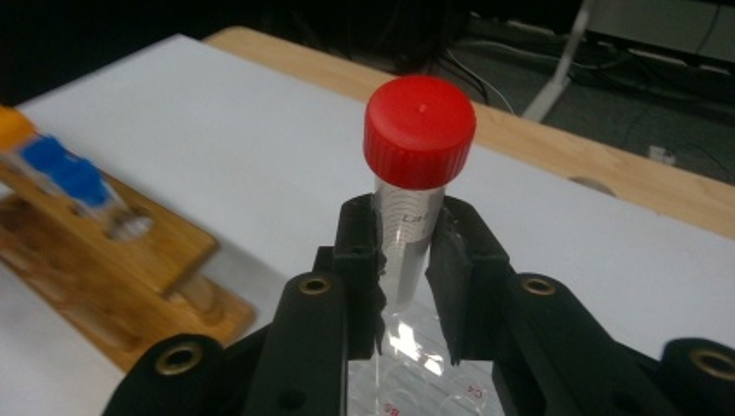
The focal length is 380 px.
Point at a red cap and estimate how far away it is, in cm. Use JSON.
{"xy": [420, 113], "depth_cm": 5.7}
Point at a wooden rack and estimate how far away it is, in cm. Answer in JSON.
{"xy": [125, 288], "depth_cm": 24.2}
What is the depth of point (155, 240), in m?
0.180
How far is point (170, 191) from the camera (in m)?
0.323
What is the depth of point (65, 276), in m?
0.250
